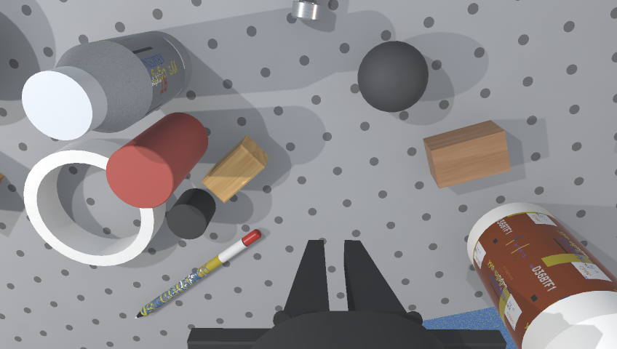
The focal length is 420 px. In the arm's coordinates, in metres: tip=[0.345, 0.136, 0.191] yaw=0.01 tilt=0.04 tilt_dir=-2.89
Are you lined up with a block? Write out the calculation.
Block: pixel (236, 169)
Spot straight below the gripper: (332, 145)
Offset right in the picture ≈ -0.065 m
Offset up in the picture ≈ -0.010 m
Picture right, in the arm's axes = (cos(yaw), sin(yaw)) = (cos(0.01), sin(0.01)) = (1.000, 0.010)
Picture up, in the arm's axes = (-sin(yaw), cos(yaw)) = (-0.010, 1.000)
Move = offset right × picture right + offset up × picture up = -0.065 × (1.000, 0.010) + (-0.010) × (-0.010, 1.000) = (-0.065, -0.011) m
Target = tip + move = (0.345, 0.136) + (-0.065, -0.011) = (0.280, 0.125) m
Distance to move = √((-0.065)² + (-0.011)²) = 0.066 m
Lined up (within 0.02 m)? 0.066 ≥ 0.02, so no
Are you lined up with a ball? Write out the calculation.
Ball: pixel (393, 76)
Spot straight below the gripper: (332, 145)
Offset right in the picture ≈ 0.033 m
Offset up in the picture ≈ 0.056 m
Picture right, in the arm's axes = (cos(yaw), sin(yaw)) = (cos(0.01), sin(0.01)) = (1.000, 0.010)
Picture up, in the arm's axes = (-sin(yaw), cos(yaw)) = (-0.010, 1.000)
Move = offset right × picture right + offset up × picture up = 0.033 × (1.000, 0.010) + 0.056 × (-0.010, 1.000) = (0.032, 0.056) m
Target = tip + move = (0.345, 0.136) + (0.032, 0.056) = (0.377, 0.192) m
Distance to move = √(0.032² + 0.056²) = 0.064 m
Lined up (within 0.02 m)? 0.064 ≥ 0.02, so no
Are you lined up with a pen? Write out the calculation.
Pen: pixel (200, 273)
Spot straight below the gripper: (332, 145)
Offset right in the picture ≈ -0.104 m
Offset up in the picture ≈ -0.109 m
Picture right, in the arm's axes = (cos(yaw), sin(yaw)) = (cos(0.01), sin(0.01)) = (1.000, 0.010)
Picture up, in the arm's axes = (-sin(yaw), cos(yaw)) = (-0.010, 1.000)
Move = offset right × picture right + offset up × picture up = -0.104 × (1.000, 0.010) + (-0.109) × (-0.010, 1.000) = (-0.103, -0.110) m
Target = tip + move = (0.345, 0.136) + (-0.103, -0.110) = (0.242, 0.026) m
Distance to move = √((-0.103)² + (-0.110)²) = 0.151 m
Lined up (within 0.02 m)? 0.151 ≥ 0.02, so no
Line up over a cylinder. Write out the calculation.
Cylinder: pixel (156, 161)
Spot straight below the gripper: (332, 145)
Offset right in the picture ≈ -0.097 m
Offset up in the picture ≈ 0.014 m (measured parallel to the ground, though from here the point appears below the landing spot)
Picture right, in the arm's axes = (cos(yaw), sin(yaw)) = (cos(0.01), sin(0.01)) = (1.000, 0.010)
Picture up, in the arm's axes = (-sin(yaw), cos(yaw)) = (-0.010, 1.000)
Move = offset right × picture right + offset up × picture up = -0.097 × (1.000, 0.010) + 0.014 × (-0.010, 1.000) = (-0.097, 0.013) m
Target = tip + move = (0.345, 0.136) + (-0.097, 0.013) = (0.248, 0.149) m
Distance to move = √((-0.097)² + 0.013²) = 0.098 m
Lined up before moving (within 0.02 m)? 0.098 ≥ 0.02, so no
